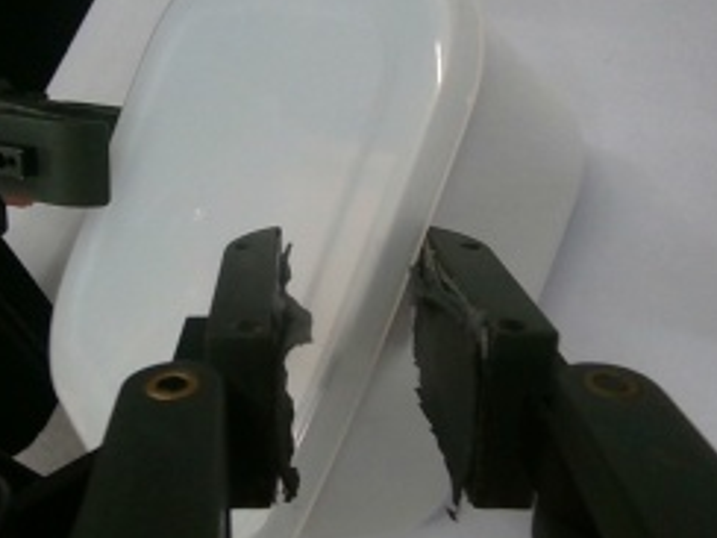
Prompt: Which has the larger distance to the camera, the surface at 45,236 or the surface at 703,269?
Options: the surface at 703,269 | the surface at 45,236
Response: the surface at 45,236

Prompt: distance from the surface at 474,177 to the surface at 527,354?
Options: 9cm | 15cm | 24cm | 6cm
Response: 6cm

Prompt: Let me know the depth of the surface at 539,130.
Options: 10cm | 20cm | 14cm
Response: 14cm

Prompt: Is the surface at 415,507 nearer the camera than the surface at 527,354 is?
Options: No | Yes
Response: No

